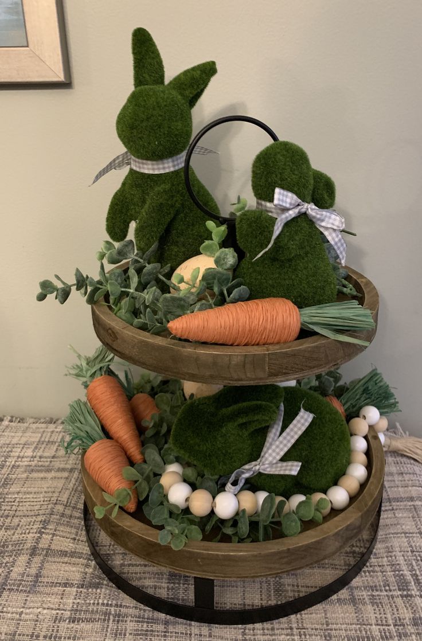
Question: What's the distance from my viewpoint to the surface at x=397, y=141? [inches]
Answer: 33.7 inches from the camera.

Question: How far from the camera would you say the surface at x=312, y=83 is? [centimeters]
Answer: That's 83.3 centimeters.

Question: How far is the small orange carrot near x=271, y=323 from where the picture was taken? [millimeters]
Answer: It's about 629 millimeters away.

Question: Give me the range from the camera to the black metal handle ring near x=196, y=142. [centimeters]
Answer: Roughly 69.5 centimeters from the viewpoint.

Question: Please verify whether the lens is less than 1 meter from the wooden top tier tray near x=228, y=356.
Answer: yep

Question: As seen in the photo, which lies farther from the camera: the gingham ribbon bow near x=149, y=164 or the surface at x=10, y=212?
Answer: The surface at x=10, y=212, it's more distant.

